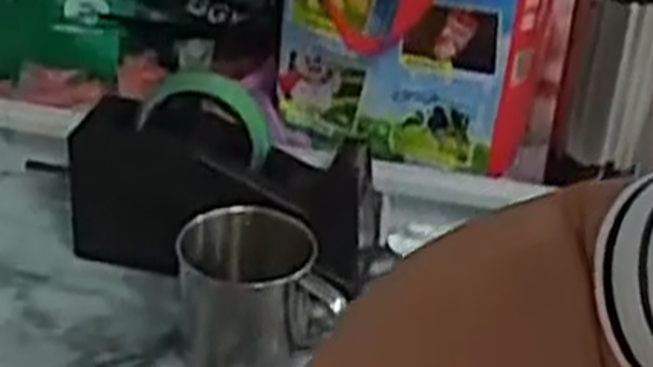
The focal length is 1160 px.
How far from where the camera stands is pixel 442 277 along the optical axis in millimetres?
319

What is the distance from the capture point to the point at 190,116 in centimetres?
76.6

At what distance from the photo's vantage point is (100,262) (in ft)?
2.633

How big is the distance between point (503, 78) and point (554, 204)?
43.6cm

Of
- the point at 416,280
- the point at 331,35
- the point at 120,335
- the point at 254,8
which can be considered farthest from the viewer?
the point at 254,8

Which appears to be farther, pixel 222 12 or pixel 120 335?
pixel 222 12

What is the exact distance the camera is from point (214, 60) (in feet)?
3.165

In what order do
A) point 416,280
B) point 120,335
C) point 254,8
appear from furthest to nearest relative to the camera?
point 254,8
point 120,335
point 416,280

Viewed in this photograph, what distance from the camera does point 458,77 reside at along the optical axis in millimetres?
790

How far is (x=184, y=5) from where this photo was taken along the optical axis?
2.857ft

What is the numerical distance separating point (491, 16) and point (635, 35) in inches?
3.71

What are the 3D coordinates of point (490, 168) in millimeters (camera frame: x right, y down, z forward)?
(119, -11, 840)

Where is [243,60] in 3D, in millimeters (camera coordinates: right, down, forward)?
(-68, -102, 970)

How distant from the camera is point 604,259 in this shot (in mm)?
345

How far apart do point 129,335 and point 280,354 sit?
0.110 metres

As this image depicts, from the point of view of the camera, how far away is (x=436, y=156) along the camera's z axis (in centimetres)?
83.3

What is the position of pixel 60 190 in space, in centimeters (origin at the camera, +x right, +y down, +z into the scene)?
(-20.3, 0.5, 89.4)

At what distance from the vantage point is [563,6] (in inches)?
32.48

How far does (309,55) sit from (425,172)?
4.70 inches

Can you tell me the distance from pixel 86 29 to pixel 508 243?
58.9cm

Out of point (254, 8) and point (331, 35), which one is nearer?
point (331, 35)

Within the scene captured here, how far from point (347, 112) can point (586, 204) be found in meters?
0.493

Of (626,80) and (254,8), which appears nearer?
(626,80)
